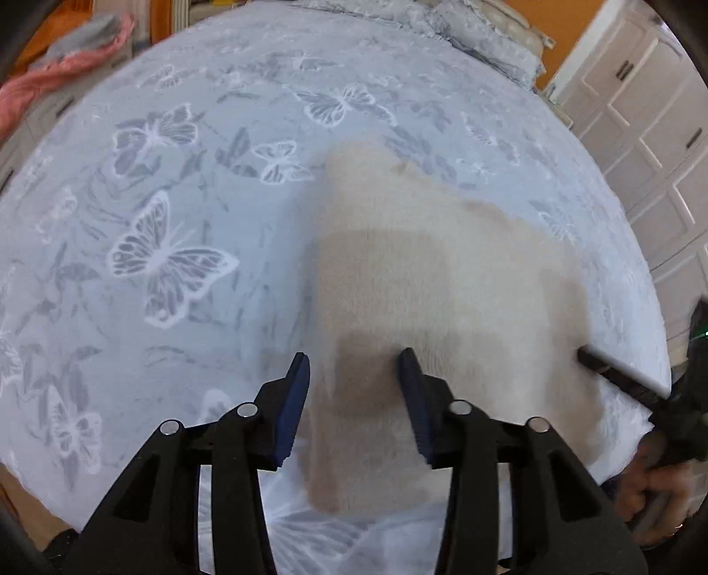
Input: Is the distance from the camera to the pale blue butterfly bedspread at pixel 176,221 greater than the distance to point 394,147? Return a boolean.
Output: false
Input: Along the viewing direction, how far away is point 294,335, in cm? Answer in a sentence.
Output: Point 294,335 is at a depth of 16.8 centimeters.
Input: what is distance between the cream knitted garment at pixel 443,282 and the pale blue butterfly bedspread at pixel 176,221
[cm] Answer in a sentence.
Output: The cream knitted garment at pixel 443,282 and the pale blue butterfly bedspread at pixel 176,221 are 21.7 centimeters apart.
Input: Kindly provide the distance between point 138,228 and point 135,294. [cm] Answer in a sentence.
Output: The direct distance between point 138,228 and point 135,294 works out to 6.0 centimeters.
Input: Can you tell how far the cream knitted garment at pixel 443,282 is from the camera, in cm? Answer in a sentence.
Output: In camera coordinates, the cream knitted garment at pixel 443,282 has a depth of 20.5 centimeters.
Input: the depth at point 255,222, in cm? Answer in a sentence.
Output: The camera is separated from point 255,222 by 19.4 centimeters.
